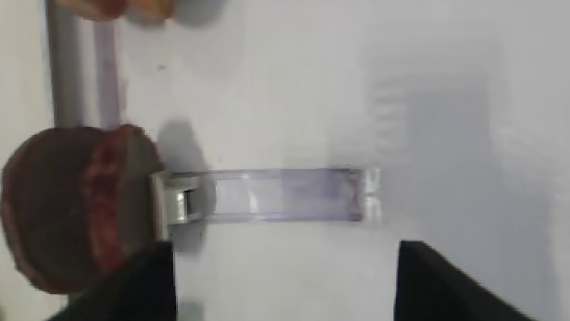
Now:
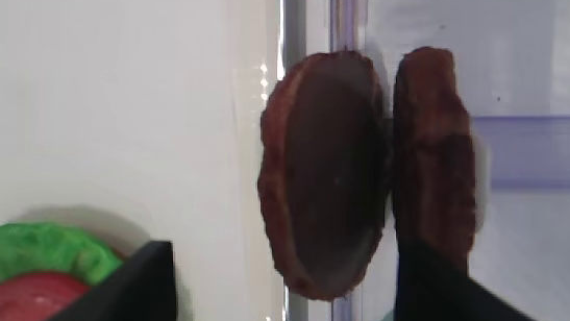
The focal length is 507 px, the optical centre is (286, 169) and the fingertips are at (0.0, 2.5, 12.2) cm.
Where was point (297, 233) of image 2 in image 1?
[25, 244]
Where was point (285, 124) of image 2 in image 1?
[12, 172]
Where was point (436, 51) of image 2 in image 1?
[126, 127]
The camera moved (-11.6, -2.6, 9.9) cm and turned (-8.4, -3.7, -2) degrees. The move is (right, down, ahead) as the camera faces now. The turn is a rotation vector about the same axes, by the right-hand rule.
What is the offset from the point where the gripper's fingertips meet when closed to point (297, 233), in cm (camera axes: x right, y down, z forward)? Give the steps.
Same point in image 1: (25, 244)
Lens distortion: small
Corrected for the turn = (25, 244) rotated by (8.4, 3.7, 2) degrees = (66, 160)
Shift in x = 66 - 297 = -231 px
Pixels from centre = 66 - 286 = -220 px
Depth = (focal length · move right - pixels from centre · move ahead) / shift = (507 · (-11.6) - (-220) · 9.9) / (-231) = (-5881.2 - (-2178)) / (-231) = -3703.2 / (-231) = 16.0 cm
Right of the camera = (x - centre x) · depth / focal length = (297 - 286) · 16.0 / 507 = 0.3 cm
Down from the camera = (y - centre y) · depth / focal length = (233 - 169) · 16.0 / 507 = 2.0 cm
Offset = (right, down, depth) - fingertips = (0.3, 2.0, 16.0) - (0.0, 2.5, 12.2) = (0.3, -0.5, 3.8) cm
Between the fingers? no
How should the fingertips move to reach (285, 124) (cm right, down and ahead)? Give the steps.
Same point in image 1: (12, 172)
Lens distortion: small
Corrected for the turn = (12, 172) rotated by (8.4, 3.7, 2) degrees = (52, 89)
Shift in x = 52 - 285 = -233 px
Pixels from centre = 52 - 286 = -234 px
Depth = (focal length · move right - pixels from centre · move ahead) / shift = (507 · (-11.6) - (-234) · 9.9) / (-233) = (-5881.2 - (-2316.6)) / (-233) = -3564.6 / (-233) = 15.3 cm
Right of the camera = (x - centre x) · depth / focal length = (285 - 286) · 15.3 / 507 = 0.0 cm
Down from the camera = (y - centre y) · depth / focal length = (124 - 169) · 15.3 / 507 = -1.4 cm
Offset = (right, down, depth) - fingertips = (0.0, -1.4, 15.3) - (0.0, 2.5, 12.2) = (0.0, -3.9, 3.1) cm
Between the fingers? no
